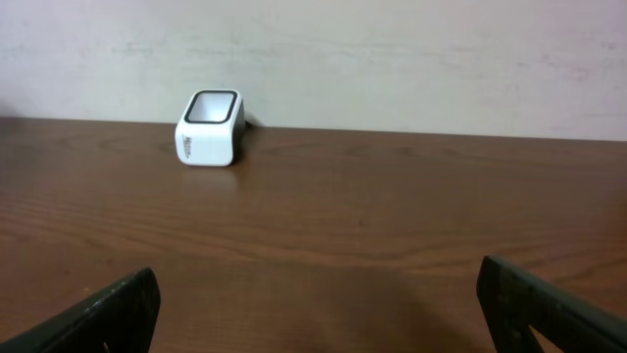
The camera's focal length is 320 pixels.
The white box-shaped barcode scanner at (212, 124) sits 0.410 metres from the gripper's fingertips.
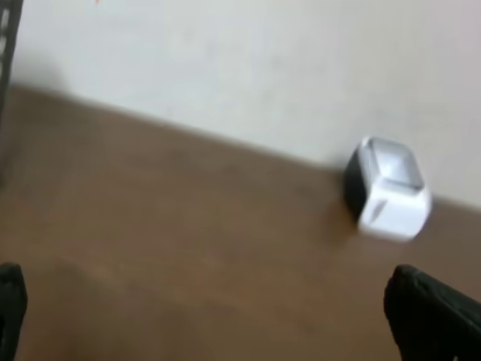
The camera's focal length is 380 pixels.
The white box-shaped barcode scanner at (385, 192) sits 0.450 metres from the gripper's fingertips.
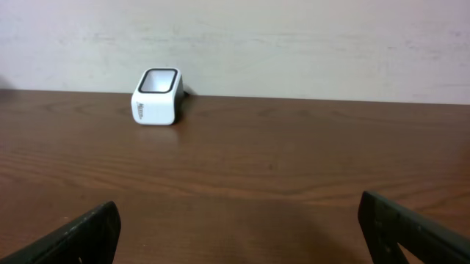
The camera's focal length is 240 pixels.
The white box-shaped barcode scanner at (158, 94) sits 0.410 metres from the gripper's fingertips.
